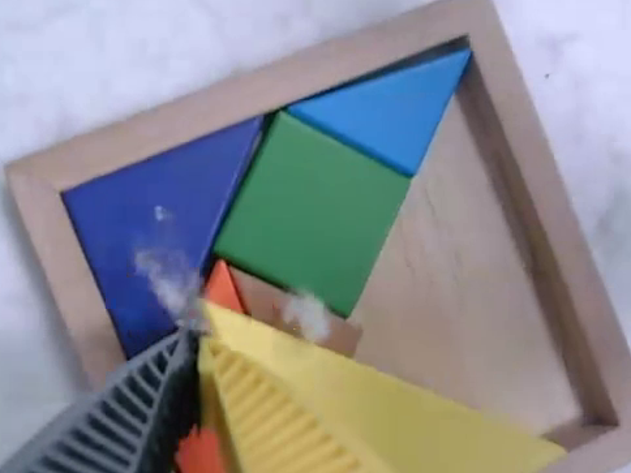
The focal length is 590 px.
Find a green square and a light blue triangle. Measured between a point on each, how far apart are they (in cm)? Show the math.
Green square: pixel (310, 219), depth ≈ 13.2 cm
Light blue triangle: pixel (389, 115), depth ≈ 13.5 cm
Gap in the image plane ≈ 3.0 cm
Depth gap = 13.5 − 13.2 = 0.3 cm
Distance = √(gap in the image plane² + depth gap²) = √(3.0² + 0.3²) = 3.0 cm
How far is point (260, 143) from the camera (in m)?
0.134
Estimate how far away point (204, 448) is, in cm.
12.7
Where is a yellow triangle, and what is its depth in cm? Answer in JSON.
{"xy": [460, 455], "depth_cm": 13.3}
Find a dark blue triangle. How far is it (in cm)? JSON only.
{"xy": [162, 206], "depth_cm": 13.1}
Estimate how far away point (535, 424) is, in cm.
14.8
